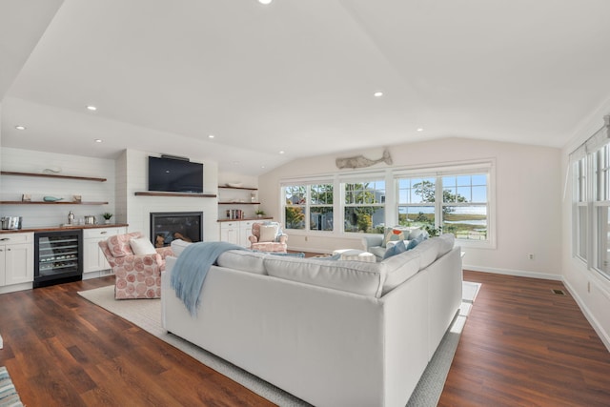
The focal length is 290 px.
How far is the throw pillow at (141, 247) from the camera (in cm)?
394.1
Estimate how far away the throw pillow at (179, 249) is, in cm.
270.9
